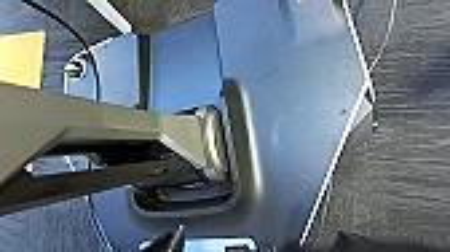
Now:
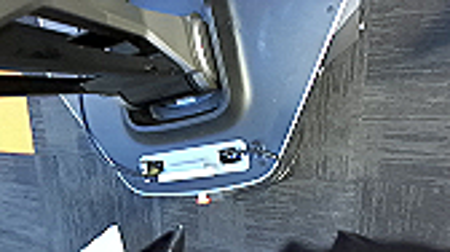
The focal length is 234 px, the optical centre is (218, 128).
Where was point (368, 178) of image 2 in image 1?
out of view
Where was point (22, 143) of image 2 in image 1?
hidden
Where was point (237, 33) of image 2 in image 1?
[250, 124]
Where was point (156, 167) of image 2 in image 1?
out of view
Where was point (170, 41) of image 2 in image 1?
[183, 142]
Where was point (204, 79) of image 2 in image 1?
[215, 173]
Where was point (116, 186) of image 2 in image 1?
out of view
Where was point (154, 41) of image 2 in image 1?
[167, 143]
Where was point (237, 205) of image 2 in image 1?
out of view
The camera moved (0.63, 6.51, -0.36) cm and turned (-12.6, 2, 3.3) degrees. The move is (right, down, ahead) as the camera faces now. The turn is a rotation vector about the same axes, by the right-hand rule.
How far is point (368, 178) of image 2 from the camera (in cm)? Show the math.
Match in image 1: out of view, so can't triangulate
Depth ~ 59.8 cm
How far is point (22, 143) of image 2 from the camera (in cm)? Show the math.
Match in image 1: hidden, so can't triangulate
Depth ~ 98.5 cm
